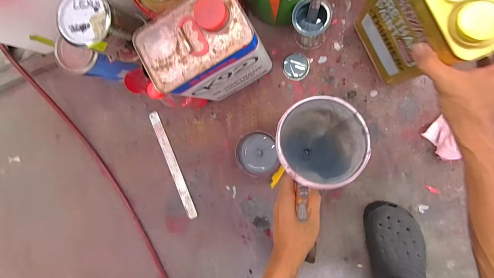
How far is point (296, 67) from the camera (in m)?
0.568
